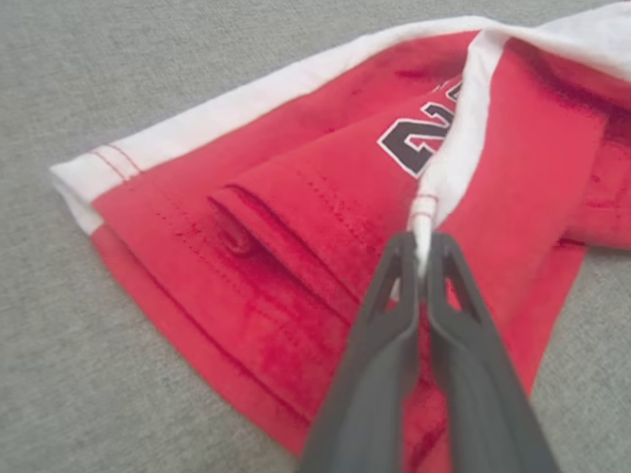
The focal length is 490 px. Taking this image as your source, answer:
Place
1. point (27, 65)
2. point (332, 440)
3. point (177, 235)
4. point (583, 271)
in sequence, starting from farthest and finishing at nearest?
point (27, 65) → point (583, 271) → point (177, 235) → point (332, 440)

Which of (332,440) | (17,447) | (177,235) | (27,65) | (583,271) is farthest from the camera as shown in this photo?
(27,65)

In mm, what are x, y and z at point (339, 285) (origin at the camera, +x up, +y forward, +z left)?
(-13, 132, -6)

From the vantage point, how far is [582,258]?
0.524ft

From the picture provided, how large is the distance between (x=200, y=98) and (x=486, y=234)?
11.4 cm

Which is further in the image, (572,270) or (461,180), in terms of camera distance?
(572,270)

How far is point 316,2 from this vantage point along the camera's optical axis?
0.23 metres

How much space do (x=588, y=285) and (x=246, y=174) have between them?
0.401 feet

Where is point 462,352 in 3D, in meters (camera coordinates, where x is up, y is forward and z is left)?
(-0.018, 0.072, -0.022)

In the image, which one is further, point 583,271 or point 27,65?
point 27,65

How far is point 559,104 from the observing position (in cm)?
16.6

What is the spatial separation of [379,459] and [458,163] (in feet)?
0.30

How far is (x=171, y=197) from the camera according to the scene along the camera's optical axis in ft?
0.48

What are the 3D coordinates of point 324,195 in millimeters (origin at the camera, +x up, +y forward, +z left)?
(11, 138, -3)

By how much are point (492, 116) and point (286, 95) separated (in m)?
0.07

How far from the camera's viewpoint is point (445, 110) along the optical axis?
0.531ft

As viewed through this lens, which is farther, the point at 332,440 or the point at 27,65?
the point at 27,65

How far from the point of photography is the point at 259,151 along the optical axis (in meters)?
0.16

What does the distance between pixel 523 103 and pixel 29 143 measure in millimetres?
156

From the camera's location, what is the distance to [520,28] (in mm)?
167

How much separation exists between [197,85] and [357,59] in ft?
0.19

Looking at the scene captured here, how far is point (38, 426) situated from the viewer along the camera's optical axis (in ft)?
0.41

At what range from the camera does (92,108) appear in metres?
0.18
